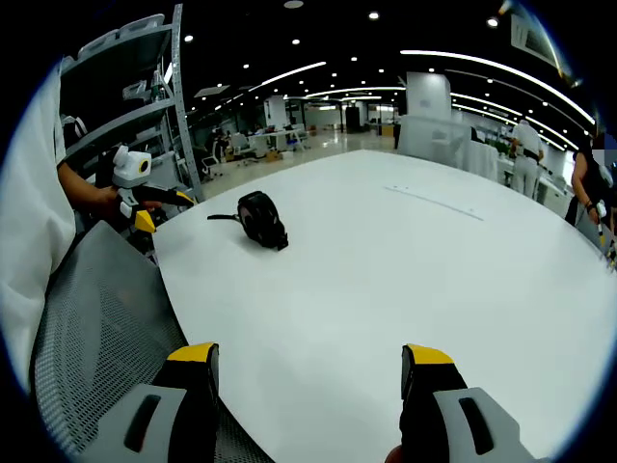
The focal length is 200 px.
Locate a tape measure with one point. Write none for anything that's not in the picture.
(260, 217)
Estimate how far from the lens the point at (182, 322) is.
About 21.7 cm.
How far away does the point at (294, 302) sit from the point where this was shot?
Its depth is about 23.8 cm.
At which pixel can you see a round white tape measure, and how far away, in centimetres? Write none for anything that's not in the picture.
none
